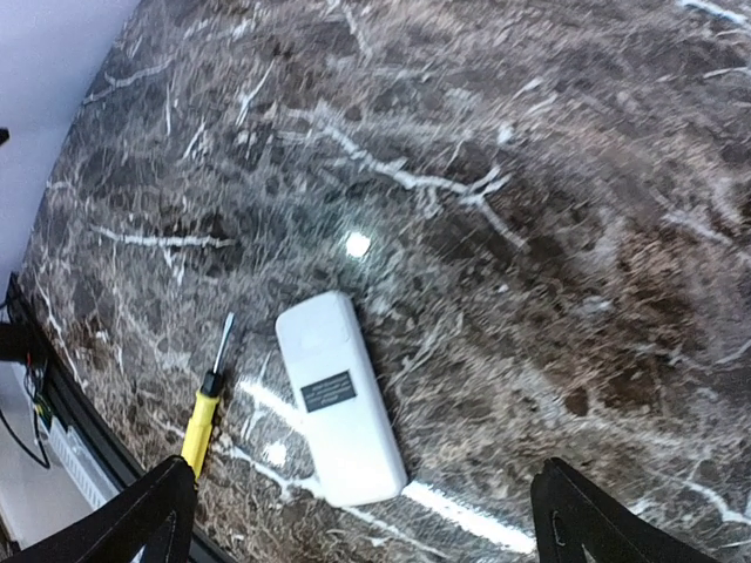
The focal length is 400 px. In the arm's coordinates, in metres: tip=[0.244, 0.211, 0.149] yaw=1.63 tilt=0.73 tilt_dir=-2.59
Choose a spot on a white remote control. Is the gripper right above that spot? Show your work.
White remote control: pixel (358, 462)
Where the gripper would land: (462, 412)
Gap right in the picture ≈ -0.059 m
Gap up in the picture ≈ -0.031 m
Picture right, in the arm's axes = (cos(yaw), sin(yaw)) = (cos(1.63), sin(1.63)) = (-0.059, 0.998)
Picture up, in the arm's axes = (-sin(yaw), cos(yaw)) = (-0.998, -0.059)
Move = gap right × picture right + gap up × picture up = -0.059 × (-0.059, 0.998) + (-0.031) × (-0.998, -0.059) = (0.034, -0.057) m
New position = tip + move = (0.244, 0.211) + (0.034, -0.057) = (0.278, 0.154) m
Distance to move = √(0.034² + (-0.057)²) = 0.066 m
Lined up (within 0.02 m)? 0.066 ≥ 0.02, so no
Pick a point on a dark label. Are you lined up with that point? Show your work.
Dark label: pixel (332, 389)
Where the gripper would land: (462, 412)
Gap right in the picture ≈ -0.075 m
Gap up in the picture ≈ 0.013 m
Picture right, in the arm's axes = (cos(yaw), sin(yaw)) = (cos(1.63), sin(1.63)) = (-0.059, 0.998)
Picture up, in the arm's axes = (-sin(yaw), cos(yaw)) = (-0.998, -0.059)
Move = gap right × picture right + gap up × picture up = -0.075 × (-0.059, 0.998) + 0.013 × (-0.998, -0.059) = (-0.009, -0.076) m
New position = tip + move = (0.244, 0.211) + (-0.009, -0.076) = (0.235, 0.135) m
Distance to move = √((-0.009)² + (-0.076)²) = 0.077 m
Lined up (within 0.02 m)? 0.077 ≥ 0.02, so no
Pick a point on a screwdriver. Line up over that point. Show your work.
Screwdriver: pixel (200, 428)
Where the gripper would land: (462, 412)
Gap right in the picture ≈ -0.197 m
Gap up in the picture ≈ -0.026 m
Picture right, in the arm's axes = (cos(yaw), sin(yaw)) = (cos(1.63), sin(1.63)) = (-0.059, 0.998)
Picture up, in the arm's axes = (-sin(yaw), cos(yaw)) = (-0.998, -0.059)
Move = gap right × picture right + gap up × picture up = -0.197 × (-0.059, 0.998) + (-0.026) × (-0.998, -0.059) = (0.038, -0.195) m
New position = tip + move = (0.244, 0.211) + (0.038, -0.195) = (0.282, 0.016) m
Distance to move = √(0.038² + (-0.195)²) = 0.199 m
Lined up to begin with (within 0.02 m)? 0.199 ≥ 0.02, so no
